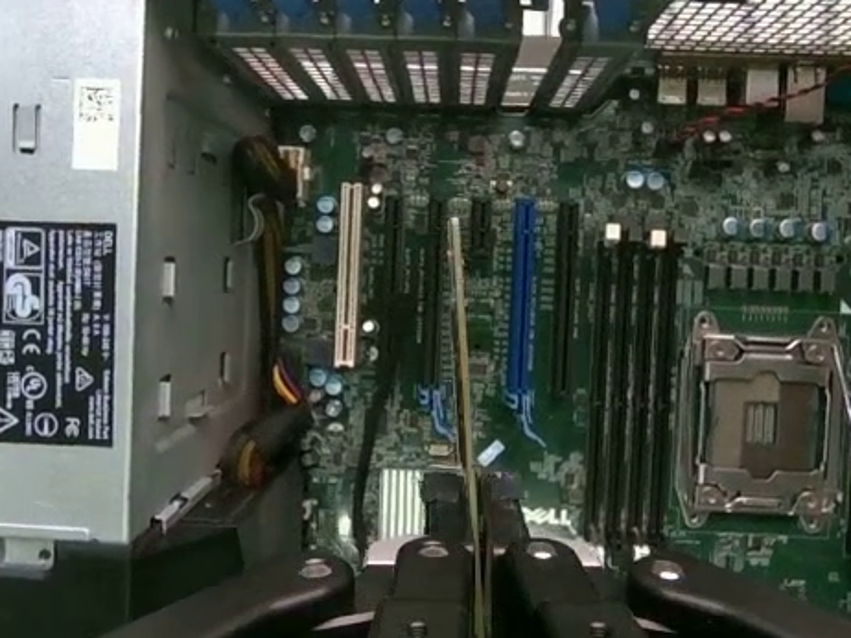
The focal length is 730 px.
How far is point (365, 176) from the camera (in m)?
0.351
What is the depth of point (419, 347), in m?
0.351
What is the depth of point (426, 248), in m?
0.350
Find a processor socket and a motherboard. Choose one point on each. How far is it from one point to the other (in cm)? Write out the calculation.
Processor socket: pixel (761, 428), depth ≈ 34.3 cm
Motherboard: pixel (708, 279), depth ≈ 34.1 cm
Gap in the image plane ≈ 7.6 cm
Depth gap = 34.3 − 34.1 = 0.2 cm
Total distance = √(gap in the image plane² + depth gap²) = √(7.6² + 0.2²) = 7.6 cm
